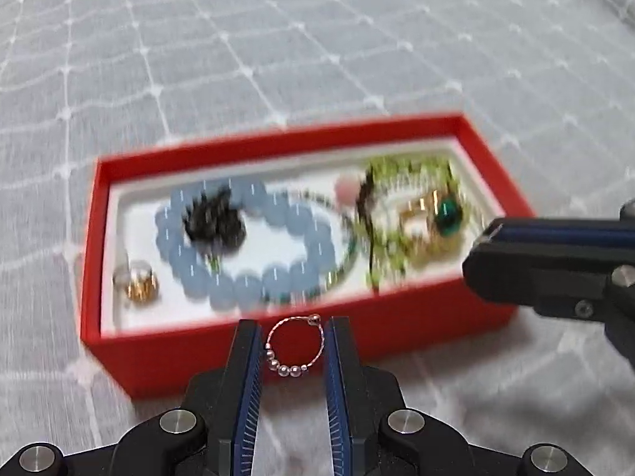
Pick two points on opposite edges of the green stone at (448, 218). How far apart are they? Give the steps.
Physical span ≈ 1.6 cm
Edges: (448, 196), (448, 236)
Span in the image = 236 − 196 = 40 px
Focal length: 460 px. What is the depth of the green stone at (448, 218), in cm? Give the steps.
Distance from the camera = focal length × physical span ÷ span in the image = 460 × 1.6 ÷ 40 = 18.4 cm
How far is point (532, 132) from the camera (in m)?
0.300
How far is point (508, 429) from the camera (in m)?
0.161
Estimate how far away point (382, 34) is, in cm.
39.9
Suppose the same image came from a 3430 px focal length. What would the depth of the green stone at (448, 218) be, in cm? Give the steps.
Distance from the camera = focal length × physical span ÷ span in the image = 3430 × 1.6 ÷ 40 = 137.2 cm
